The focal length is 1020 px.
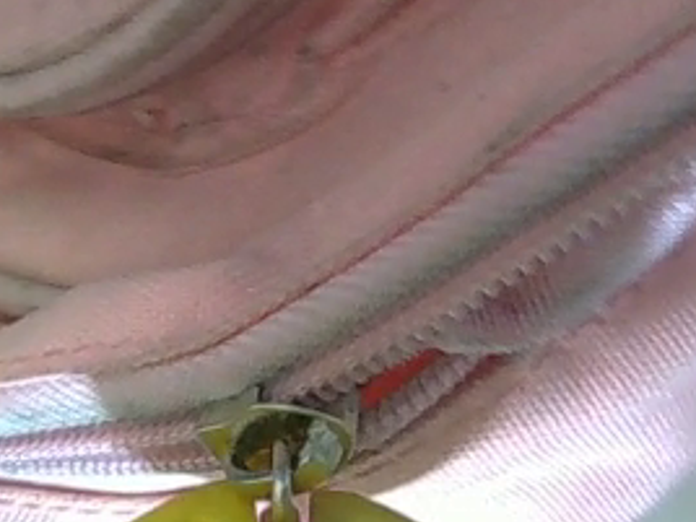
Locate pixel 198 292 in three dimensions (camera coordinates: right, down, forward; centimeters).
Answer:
(-1.5, 0.3, 10.0)

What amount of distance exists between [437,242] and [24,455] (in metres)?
0.052

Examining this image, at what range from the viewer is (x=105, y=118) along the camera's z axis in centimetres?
12.8

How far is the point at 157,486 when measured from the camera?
10.9 centimetres

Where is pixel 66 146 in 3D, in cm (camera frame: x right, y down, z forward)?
(-3.7, -1.5, 12.9)

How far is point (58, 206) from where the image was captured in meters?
0.124

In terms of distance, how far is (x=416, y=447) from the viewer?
0.108 m

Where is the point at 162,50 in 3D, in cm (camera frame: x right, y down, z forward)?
(-2.2, -2.5, 12.0)

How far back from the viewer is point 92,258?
0.116 m

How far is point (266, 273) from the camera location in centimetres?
9.7

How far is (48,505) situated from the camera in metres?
0.118

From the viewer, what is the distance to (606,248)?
10.2 cm

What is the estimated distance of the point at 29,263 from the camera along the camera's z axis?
0.120 metres
